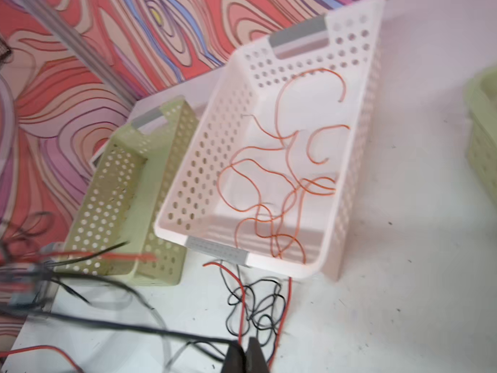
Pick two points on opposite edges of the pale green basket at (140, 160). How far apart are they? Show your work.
Physical size ≈ 28.6 cm
Edges: (119, 275), (153, 110)
Apparent size = sqrt((153 - 119)^2 + (275 - 110)^2) = 168 px
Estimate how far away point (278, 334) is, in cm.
24.7
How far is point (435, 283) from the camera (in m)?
0.201
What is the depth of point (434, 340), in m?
0.188
